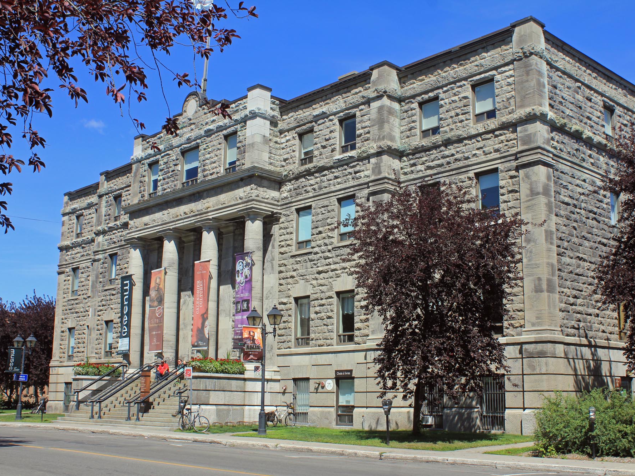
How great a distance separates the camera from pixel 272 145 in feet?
112

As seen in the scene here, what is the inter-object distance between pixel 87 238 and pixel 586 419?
40106mm

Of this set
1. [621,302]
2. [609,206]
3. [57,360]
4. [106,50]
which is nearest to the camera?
[106,50]

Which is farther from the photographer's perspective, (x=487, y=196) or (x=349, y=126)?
(x=349, y=126)

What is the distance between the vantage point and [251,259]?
32067mm

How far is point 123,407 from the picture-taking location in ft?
107

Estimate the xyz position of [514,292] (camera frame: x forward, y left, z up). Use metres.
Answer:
(23.81, -6.90, -1.92)

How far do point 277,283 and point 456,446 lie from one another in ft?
49.2

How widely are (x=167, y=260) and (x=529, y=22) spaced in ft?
71.8

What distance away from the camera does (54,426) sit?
30.5 meters

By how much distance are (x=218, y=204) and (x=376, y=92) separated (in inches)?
392

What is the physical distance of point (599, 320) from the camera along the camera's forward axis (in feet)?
82.8

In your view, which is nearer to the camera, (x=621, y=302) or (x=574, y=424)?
(x=574, y=424)

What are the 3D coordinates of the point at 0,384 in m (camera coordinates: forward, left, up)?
(55.58, 25.52, -11.78)

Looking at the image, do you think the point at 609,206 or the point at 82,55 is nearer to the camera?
the point at 82,55

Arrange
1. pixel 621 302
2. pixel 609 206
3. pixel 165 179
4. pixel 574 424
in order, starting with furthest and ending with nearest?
pixel 165 179 > pixel 609 206 > pixel 621 302 > pixel 574 424

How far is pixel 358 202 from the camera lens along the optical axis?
96.0 feet

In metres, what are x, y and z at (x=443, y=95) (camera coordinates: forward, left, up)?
(27.95, -5.20, 5.85)

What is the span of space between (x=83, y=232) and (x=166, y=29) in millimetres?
43557

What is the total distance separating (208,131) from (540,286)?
1982 cm

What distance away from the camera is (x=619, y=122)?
95.5 feet

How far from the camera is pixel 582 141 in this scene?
26.5 metres

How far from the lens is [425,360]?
20.3 m
